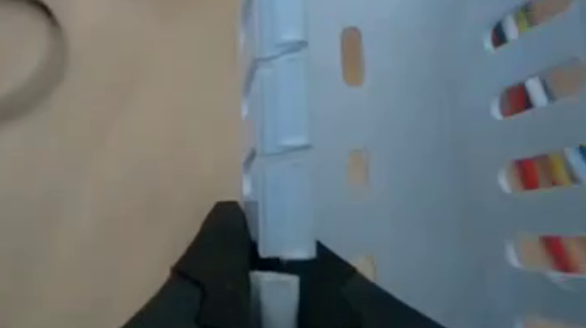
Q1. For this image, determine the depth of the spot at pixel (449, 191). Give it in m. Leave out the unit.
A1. 0.156

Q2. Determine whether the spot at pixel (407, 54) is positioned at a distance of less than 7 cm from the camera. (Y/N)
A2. N

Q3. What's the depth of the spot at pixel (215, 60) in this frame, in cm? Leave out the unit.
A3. 21.3

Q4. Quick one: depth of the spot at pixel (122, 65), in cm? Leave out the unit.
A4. 20.2

